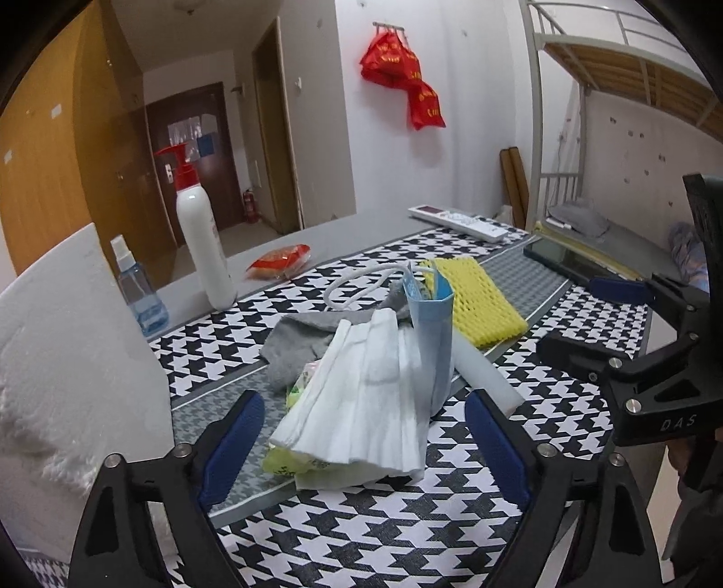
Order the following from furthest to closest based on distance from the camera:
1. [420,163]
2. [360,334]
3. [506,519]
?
[420,163] → [360,334] → [506,519]

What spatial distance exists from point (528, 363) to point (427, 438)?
0.111 m

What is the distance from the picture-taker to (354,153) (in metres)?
1.201

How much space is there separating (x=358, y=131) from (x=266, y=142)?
5.102 ft

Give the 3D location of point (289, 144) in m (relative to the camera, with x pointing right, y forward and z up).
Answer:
(-0.553, 1.752, 1.267)

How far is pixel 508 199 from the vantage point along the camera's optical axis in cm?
205.0

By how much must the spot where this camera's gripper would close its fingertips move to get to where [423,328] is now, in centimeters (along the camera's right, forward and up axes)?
(2.9, 0.0, 2.8)

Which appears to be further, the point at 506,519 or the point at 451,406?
the point at 451,406

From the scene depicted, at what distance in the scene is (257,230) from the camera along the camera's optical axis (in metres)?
3.025

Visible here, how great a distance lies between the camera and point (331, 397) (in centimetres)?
14.5

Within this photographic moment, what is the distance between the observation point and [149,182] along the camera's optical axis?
80.31 inches

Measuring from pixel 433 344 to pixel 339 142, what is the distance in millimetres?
1426

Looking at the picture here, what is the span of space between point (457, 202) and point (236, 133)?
9.734ft

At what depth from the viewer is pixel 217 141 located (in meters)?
2.691

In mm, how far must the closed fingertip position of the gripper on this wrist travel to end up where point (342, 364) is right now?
38

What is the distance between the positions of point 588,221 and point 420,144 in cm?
106.5

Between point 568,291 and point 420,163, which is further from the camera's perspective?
point 420,163

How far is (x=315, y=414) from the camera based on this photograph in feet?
0.440

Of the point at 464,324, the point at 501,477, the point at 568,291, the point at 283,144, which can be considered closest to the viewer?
the point at 501,477

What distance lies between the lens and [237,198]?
10.620 ft

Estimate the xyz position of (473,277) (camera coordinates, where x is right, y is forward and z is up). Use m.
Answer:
(0.112, 0.267, 0.037)

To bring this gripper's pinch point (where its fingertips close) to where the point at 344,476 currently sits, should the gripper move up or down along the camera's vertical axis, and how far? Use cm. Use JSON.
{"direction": "down", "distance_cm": 5.5}

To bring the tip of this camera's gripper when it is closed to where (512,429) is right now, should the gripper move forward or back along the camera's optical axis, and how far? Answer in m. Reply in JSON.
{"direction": "back", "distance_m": 0.055}

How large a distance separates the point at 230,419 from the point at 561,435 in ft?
0.641

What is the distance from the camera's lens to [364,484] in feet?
0.459

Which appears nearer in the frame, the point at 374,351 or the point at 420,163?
the point at 374,351

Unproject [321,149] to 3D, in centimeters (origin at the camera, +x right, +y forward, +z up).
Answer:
(-24.7, 140.9, 96.0)
